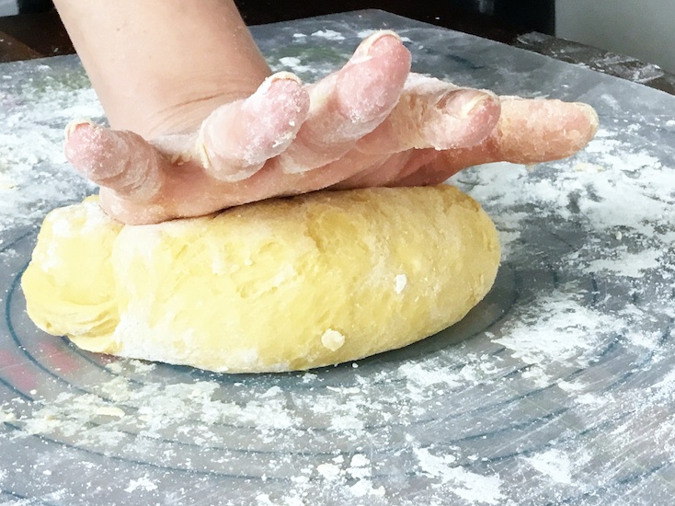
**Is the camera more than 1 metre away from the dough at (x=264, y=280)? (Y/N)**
N

